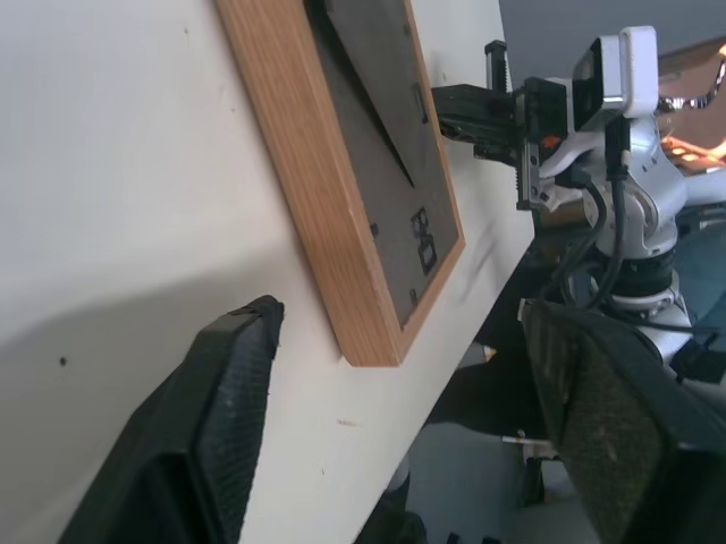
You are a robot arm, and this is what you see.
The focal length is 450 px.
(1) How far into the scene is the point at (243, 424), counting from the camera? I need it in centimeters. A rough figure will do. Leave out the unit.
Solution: 7
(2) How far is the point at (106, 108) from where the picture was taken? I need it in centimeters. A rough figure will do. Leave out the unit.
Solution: 10
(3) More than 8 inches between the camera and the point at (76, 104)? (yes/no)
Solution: No.
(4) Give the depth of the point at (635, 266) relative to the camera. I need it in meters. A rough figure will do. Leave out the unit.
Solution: 0.36
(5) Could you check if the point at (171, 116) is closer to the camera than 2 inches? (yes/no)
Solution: No.
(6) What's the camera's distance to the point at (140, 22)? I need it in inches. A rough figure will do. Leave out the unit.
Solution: 4
